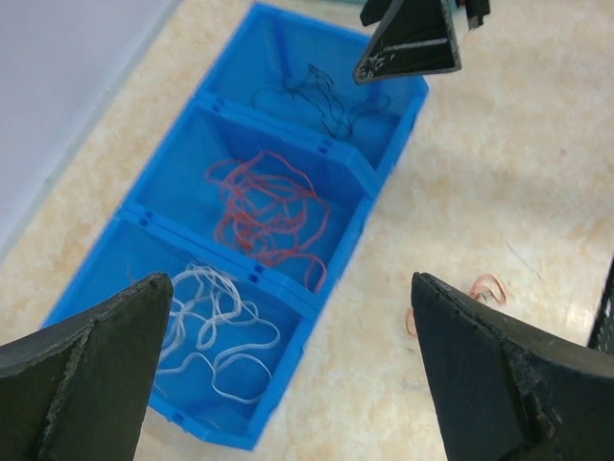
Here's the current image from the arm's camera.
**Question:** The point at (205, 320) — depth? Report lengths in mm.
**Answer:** Looks like 494 mm.

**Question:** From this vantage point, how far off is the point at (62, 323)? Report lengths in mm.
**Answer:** I'd estimate 97 mm.

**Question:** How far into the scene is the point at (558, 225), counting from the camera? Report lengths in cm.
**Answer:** 50.4 cm or so.

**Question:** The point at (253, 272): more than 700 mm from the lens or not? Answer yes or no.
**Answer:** no

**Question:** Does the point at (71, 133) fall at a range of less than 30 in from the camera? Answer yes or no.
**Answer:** yes

